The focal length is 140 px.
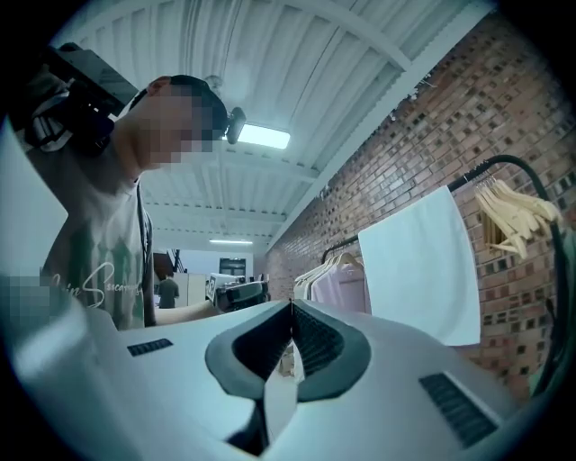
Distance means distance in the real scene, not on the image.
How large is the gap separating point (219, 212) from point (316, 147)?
2268 mm

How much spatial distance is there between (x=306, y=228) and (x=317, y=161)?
99.1 centimetres

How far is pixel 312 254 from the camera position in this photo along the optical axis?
1.825m

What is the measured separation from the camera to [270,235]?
385.2 cm

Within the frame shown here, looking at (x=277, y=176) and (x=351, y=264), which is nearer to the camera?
(x=351, y=264)

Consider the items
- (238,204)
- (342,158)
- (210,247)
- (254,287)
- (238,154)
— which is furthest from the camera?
(210,247)

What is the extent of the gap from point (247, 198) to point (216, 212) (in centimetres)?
81.0

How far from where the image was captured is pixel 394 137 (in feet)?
2.440

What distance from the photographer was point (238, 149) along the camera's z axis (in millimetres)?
1518

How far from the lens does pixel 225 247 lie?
143.10 inches

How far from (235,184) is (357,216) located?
1899 mm

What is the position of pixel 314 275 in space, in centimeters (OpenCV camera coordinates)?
(11.5, 21.6, 64.2)

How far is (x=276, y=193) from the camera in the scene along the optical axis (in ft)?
7.885

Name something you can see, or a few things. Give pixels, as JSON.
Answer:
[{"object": "cloth", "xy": [418, 266]}]

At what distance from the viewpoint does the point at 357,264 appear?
2.280 feet

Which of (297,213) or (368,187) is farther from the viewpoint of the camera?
(297,213)

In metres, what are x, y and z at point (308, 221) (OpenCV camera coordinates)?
(0.257, -0.145, 2.006)

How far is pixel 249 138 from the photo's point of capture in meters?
1.002
